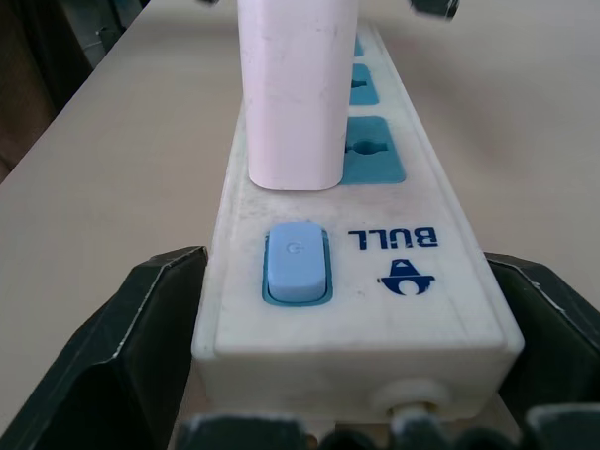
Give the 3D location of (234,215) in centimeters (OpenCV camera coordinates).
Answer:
(-1.4, -0.2, 8.6)

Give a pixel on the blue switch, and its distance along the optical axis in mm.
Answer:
[298, 264], 72 mm

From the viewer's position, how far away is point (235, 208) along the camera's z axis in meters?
0.088

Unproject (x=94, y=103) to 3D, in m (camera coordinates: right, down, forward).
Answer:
(-0.112, -0.066, 0.210)

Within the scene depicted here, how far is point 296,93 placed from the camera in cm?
7.5

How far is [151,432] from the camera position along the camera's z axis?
64 millimetres

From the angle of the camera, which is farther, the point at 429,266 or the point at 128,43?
the point at 128,43

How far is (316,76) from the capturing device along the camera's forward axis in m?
0.073

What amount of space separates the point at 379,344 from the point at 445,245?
0.088 feet

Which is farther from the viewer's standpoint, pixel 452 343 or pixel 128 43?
pixel 128 43

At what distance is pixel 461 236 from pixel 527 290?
0.051 ft

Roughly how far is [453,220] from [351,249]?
2.4cm

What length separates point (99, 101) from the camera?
0.211 meters

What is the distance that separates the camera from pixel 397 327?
0.217 feet

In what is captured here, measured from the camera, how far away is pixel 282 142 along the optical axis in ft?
0.272

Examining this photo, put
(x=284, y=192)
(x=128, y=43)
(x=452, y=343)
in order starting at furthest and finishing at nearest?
(x=128, y=43)
(x=284, y=192)
(x=452, y=343)

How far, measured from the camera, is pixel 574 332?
61 mm
